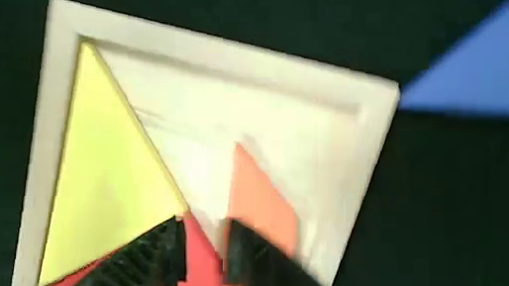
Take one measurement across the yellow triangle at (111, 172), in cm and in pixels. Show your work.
True size ≈ 4.5 cm
Opposite edges: (61, 164), (175, 184)
Size in pixels = sqrt((175 - 61)^2 + (184 - 164)^2) = 116 px
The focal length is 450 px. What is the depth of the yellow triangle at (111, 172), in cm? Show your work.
Distance from the camera = focal length * true size / size in pixels = 450 * 4.5 / 116 = 17.5 cm
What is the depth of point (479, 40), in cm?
14.4
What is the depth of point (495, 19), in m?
0.14
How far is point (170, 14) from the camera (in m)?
0.16
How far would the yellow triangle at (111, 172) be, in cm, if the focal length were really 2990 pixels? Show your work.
Distance from the camera = focal length * true size / size in pixels = 2990 * 4.5 / 116 = 116.0 cm
